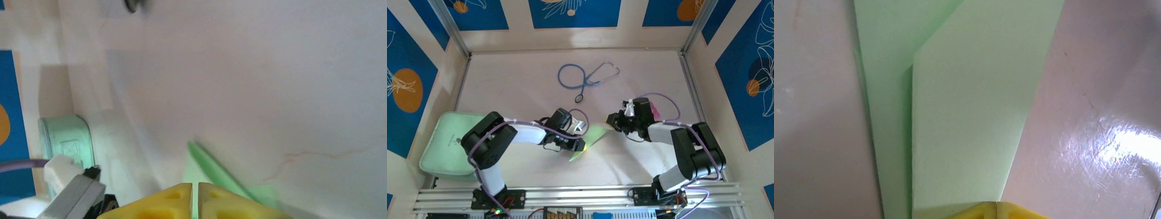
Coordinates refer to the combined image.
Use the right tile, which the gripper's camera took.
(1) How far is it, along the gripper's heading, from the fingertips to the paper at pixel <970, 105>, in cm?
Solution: 0.7cm.
